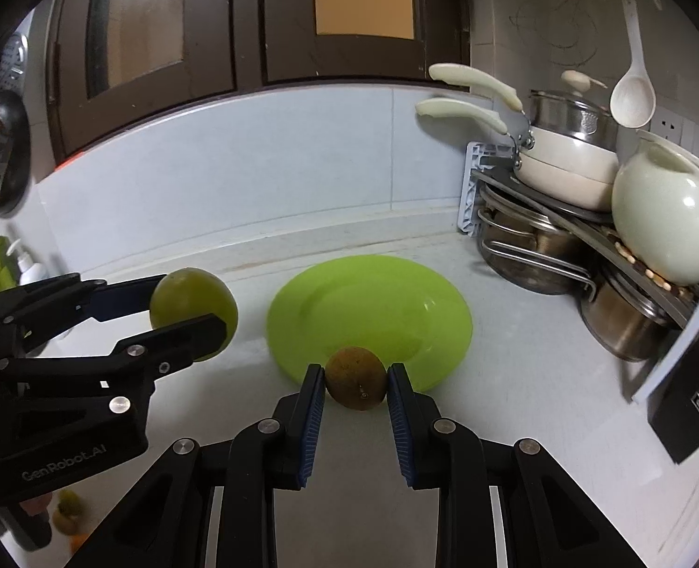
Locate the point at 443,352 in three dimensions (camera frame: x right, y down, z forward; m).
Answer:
(0.091, 0.066, 0.263)

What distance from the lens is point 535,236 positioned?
304mm

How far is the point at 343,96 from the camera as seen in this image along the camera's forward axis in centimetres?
33.1

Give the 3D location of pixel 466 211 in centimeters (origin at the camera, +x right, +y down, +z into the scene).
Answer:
(19.7, -12.5, 45.1)

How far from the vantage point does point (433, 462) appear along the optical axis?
2.56 inches

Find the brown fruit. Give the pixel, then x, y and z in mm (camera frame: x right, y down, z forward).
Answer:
[357,384], at (3, 39, 108)

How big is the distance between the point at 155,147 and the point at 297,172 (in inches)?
8.34

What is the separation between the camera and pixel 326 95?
1.066 feet

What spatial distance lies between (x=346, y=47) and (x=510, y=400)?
1.683 feet

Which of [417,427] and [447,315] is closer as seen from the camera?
[417,427]

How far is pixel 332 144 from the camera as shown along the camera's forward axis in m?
0.369

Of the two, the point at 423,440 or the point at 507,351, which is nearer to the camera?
the point at 423,440

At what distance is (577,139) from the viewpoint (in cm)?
23.5

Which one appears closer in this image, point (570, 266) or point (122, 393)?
point (122, 393)

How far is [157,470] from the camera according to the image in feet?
0.167

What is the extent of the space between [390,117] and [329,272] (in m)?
0.240

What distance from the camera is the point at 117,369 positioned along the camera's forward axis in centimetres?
6.8

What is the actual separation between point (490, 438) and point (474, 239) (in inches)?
14.16
